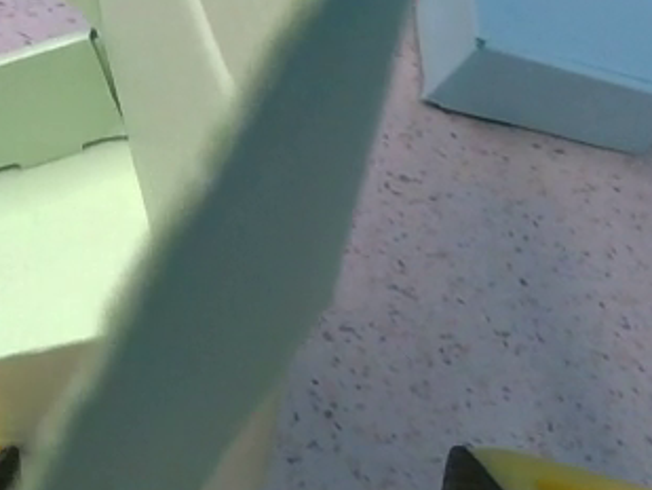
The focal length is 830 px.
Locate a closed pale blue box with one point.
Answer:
(555, 7)

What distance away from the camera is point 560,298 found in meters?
0.345

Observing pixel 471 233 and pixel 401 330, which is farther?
pixel 471 233

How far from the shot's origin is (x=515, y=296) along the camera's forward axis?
338 millimetres

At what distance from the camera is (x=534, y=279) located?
346 mm

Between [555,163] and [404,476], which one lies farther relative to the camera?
[555,163]

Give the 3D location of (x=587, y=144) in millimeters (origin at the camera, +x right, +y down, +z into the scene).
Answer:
(120, -47, 398)

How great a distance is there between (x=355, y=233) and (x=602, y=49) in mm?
142

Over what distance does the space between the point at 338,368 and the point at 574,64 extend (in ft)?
0.550

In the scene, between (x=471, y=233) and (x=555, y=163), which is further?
(x=555, y=163)

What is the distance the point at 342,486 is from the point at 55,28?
21.6cm

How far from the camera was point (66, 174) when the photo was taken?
0.244 metres

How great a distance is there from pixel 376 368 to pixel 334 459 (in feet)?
0.125

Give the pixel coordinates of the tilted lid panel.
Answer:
(239,91)

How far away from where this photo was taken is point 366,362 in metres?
0.301

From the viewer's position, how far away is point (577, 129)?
38.8 centimetres

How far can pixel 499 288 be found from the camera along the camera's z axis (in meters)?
0.338

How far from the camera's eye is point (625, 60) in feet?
1.220

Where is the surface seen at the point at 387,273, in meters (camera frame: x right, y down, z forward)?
(0.023, 0.011, 0.325)
